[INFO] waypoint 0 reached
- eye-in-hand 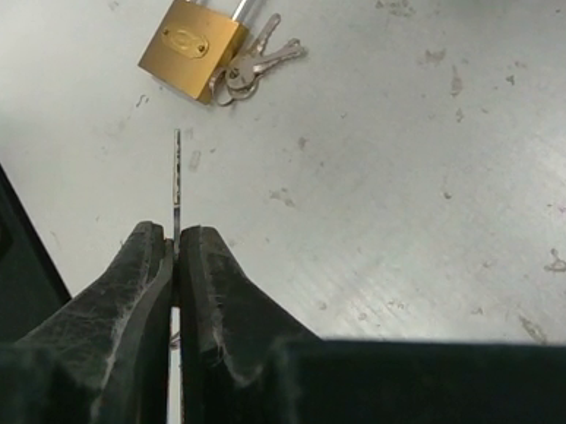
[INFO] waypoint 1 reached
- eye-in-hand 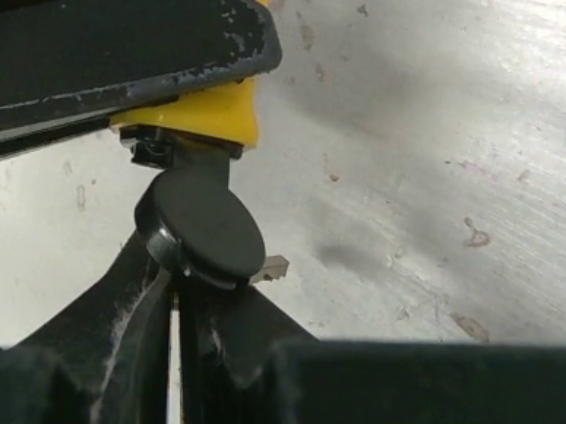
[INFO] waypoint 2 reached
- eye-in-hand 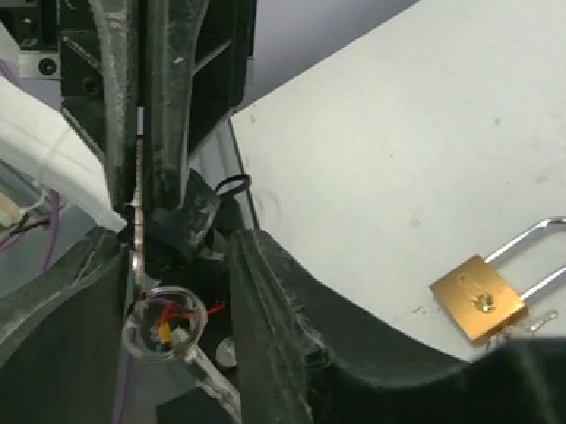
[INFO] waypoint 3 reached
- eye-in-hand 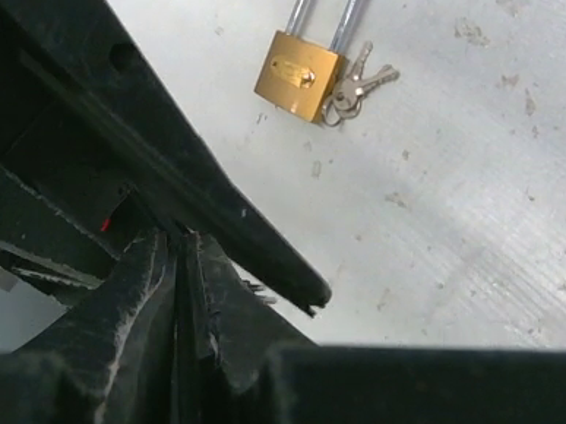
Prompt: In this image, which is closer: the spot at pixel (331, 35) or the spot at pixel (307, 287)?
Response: The spot at pixel (307, 287).

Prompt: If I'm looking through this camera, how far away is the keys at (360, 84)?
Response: Approximately 39 cm.

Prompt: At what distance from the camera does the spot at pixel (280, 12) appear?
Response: Approximately 44 cm.

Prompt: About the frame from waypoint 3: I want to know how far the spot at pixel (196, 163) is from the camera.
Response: Approximately 16 cm.

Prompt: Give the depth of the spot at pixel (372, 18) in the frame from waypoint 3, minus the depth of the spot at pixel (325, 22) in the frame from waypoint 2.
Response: -40 cm.

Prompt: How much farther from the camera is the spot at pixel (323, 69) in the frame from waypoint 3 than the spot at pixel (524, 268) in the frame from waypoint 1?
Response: 23 cm.

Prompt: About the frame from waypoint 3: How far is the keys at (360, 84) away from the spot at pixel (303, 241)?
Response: Approximately 11 cm.

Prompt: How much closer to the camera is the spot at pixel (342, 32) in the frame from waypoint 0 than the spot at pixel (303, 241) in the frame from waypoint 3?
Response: 13 cm.

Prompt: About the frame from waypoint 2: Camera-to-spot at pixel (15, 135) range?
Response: Approximately 48 cm.

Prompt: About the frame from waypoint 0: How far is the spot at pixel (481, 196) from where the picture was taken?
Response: Approximately 25 cm.

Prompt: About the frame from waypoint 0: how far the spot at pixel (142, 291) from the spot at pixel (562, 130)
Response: Approximately 19 cm.

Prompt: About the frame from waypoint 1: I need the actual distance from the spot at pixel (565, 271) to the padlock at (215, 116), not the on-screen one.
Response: Approximately 9 cm.

